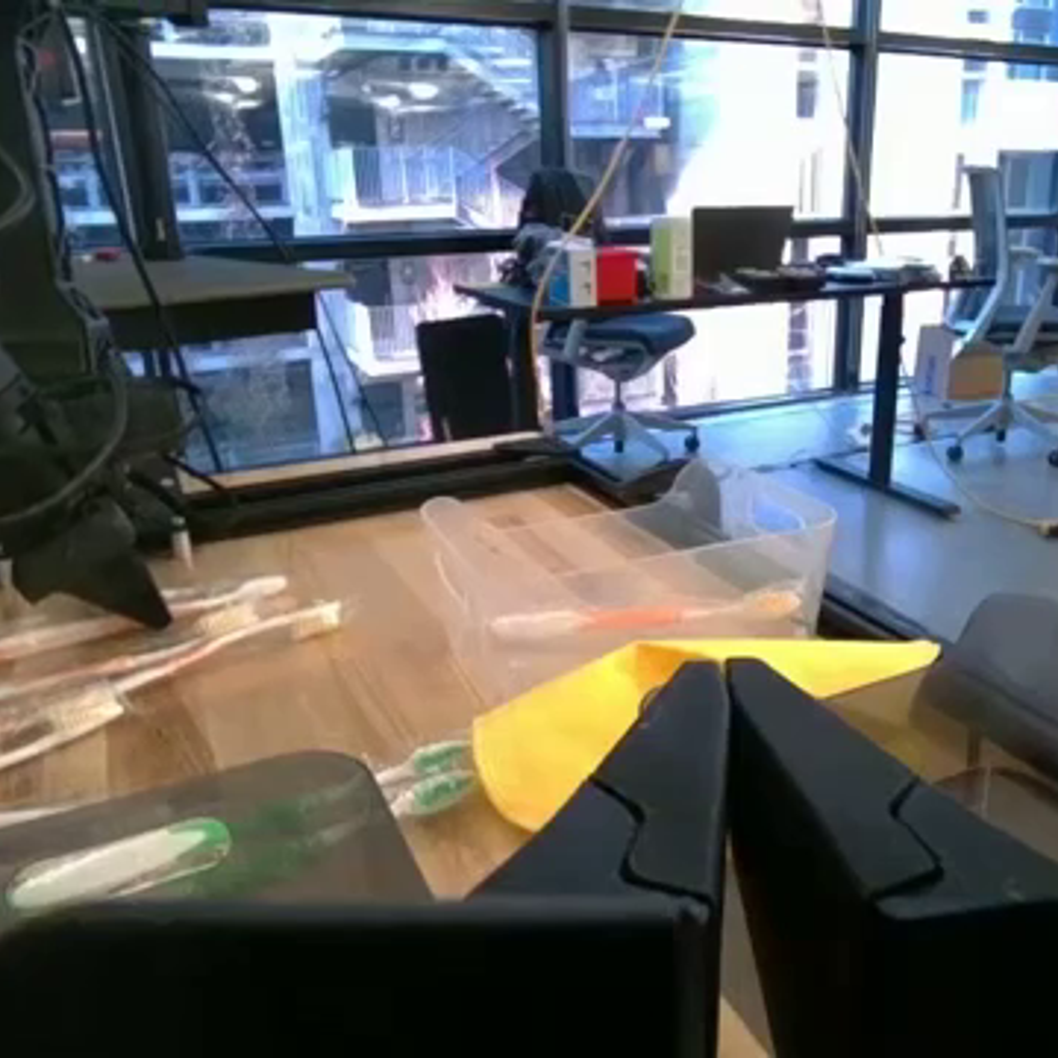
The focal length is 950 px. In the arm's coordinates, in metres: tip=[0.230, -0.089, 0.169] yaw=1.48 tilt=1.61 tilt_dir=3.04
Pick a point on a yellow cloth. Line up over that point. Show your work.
Yellow cloth: at (545, 739)
Where the gripper would land: below the picture
Error right in the picture: about -0.053 m
Error up in the picture: about 0.239 m
Picture right, in the arm's axes = (cos(yaw), sin(yaw)) = (cos(1.48), sin(1.48)) = (0.091, 0.996)
Picture up, in the arm's axes = (-sin(yaw), cos(yaw)) = (-0.996, 0.091)
Move = error right * picture right + error up * picture up = -0.053 * (0.091, 0.996) + 0.239 * (-0.996, 0.091) = (-0.243, -0.031) m
New position = tip + move = (0.230, -0.089) + (-0.243, -0.031) = (-0.013, -0.120) m
Distance to move = sqrt((-0.243)^2 + (-0.031)^2) = 0.245 m
Lined up before the move (within 0.02 m)? 0.245 >= 0.02, so no
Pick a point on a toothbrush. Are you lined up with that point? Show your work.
Toothbrush: at (774, 603)
Where the gripper would land: below the picture
Error right in the picture: about 0.057 m
Error up in the picture: about 0.375 m
Picture right, in the arm's axes = (cos(yaw), sin(yaw)) = (cos(1.48), sin(1.48)) = (0.091, 0.996)
Picture up, in the arm's axes = (-sin(yaw), cos(yaw)) = (-0.996, 0.091)
Move = error right * picture right + error up * picture up = 0.057 * (0.091, 0.996) + 0.375 * (-0.996, 0.091) = (-0.368, 0.091) m
New position = tip + move = (0.230, -0.089) + (-0.368, 0.091) = (-0.138, 0.002) m
Distance to move = sqrt((-0.368)^2 + 0.091^2) = 0.379 m
Lined up (within 0.02 m)? 0.379 >= 0.02, so no
